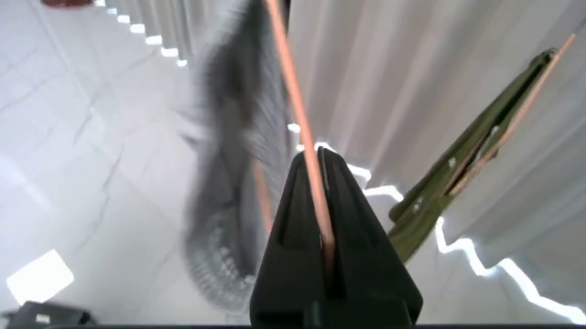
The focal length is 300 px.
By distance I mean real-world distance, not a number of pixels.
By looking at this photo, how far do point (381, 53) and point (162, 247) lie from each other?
1141 millimetres

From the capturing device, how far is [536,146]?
0.92m

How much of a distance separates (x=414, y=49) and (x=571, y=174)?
0.62 m

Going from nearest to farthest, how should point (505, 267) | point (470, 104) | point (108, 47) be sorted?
point (470, 104) → point (505, 267) → point (108, 47)

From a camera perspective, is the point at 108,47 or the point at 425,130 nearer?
the point at 425,130

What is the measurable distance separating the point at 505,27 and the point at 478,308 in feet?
3.46

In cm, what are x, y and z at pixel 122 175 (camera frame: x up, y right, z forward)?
(-4.9, -79.8, 139.3)

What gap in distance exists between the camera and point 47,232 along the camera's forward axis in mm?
1159

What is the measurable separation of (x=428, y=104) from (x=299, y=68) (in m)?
0.58

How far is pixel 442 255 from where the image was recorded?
1.30 meters

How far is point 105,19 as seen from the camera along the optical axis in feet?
7.30

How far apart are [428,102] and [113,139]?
1504 mm

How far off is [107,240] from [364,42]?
127.6 centimetres

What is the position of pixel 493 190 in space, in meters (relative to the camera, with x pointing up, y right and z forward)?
(-0.096, 0.758, 1.089)

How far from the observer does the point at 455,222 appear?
1.28m

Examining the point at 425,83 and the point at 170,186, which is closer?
the point at 425,83

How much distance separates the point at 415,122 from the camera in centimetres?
115.8

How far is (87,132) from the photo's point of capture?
60.27 inches

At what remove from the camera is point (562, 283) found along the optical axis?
1145mm

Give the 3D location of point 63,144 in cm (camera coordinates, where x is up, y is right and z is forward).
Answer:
(9.9, -112.5, 144.8)

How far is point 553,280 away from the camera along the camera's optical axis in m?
1.16

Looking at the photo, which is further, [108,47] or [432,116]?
[108,47]

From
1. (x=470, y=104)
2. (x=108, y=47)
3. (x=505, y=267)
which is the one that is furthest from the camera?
(x=108, y=47)
